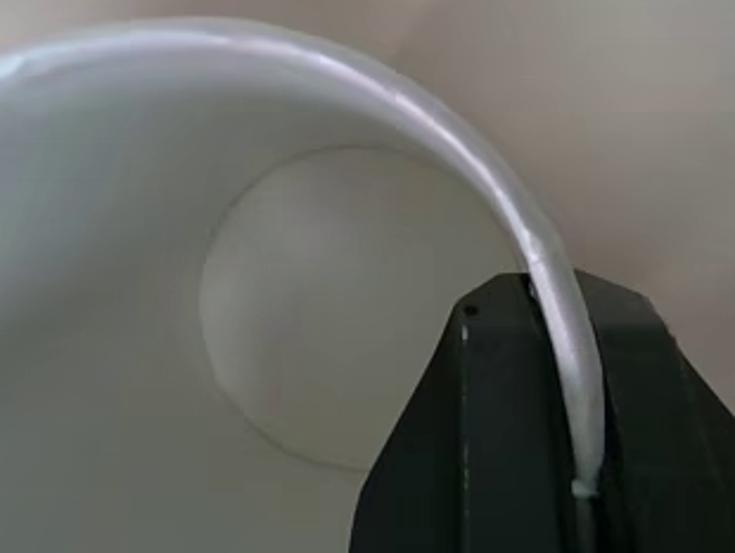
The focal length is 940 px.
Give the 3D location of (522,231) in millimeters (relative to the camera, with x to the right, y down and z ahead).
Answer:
(12, -4, 72)

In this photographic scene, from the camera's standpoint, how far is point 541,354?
71mm

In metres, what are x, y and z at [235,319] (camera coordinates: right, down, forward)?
(-0.020, 0.007, 0.149)

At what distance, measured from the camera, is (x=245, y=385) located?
0.15 m

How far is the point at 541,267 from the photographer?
72 millimetres

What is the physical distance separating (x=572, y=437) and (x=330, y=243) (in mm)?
79

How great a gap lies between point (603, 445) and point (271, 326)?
8.7 centimetres

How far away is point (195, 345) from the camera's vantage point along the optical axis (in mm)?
149

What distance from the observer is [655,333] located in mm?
72

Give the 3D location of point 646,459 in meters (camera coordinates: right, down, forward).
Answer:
(0.019, 0.012, 0.063)

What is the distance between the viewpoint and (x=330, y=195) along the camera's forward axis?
14.1 centimetres

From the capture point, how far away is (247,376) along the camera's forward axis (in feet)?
0.49

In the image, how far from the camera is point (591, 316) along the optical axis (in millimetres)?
73

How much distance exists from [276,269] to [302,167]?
0.02 m

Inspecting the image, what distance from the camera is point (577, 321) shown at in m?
0.07
